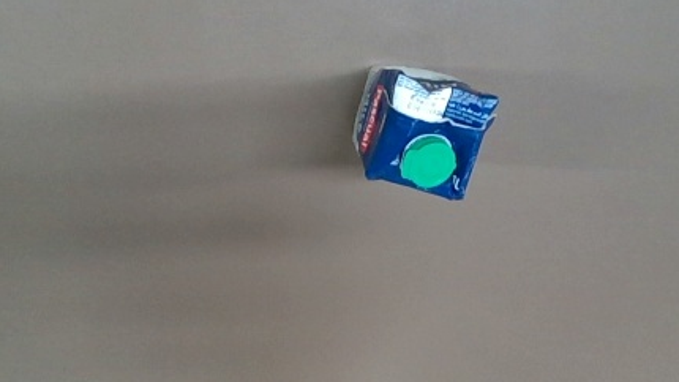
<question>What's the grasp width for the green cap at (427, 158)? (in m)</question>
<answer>0.033m.</answer>
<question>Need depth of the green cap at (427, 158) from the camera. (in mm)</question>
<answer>371mm.</answer>
